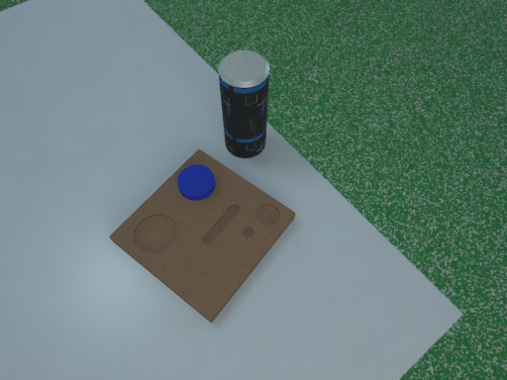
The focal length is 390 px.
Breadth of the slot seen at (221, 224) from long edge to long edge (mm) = 11 mm
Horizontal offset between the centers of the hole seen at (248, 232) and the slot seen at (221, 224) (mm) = 33 mm
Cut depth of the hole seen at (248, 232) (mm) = 4 mm
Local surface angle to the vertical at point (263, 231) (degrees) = 90 degrees
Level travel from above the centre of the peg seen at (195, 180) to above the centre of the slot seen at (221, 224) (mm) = 60 mm
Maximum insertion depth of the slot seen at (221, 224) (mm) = 4 mm
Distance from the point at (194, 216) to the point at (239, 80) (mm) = 159 mm
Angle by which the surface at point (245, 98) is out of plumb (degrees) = 0 degrees
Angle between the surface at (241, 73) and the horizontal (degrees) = 0 degrees
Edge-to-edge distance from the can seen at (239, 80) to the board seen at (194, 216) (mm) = 24 mm
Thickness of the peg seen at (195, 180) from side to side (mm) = 44 mm
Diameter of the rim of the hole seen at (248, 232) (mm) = 11 mm
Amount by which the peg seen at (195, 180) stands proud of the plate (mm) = 10 mm
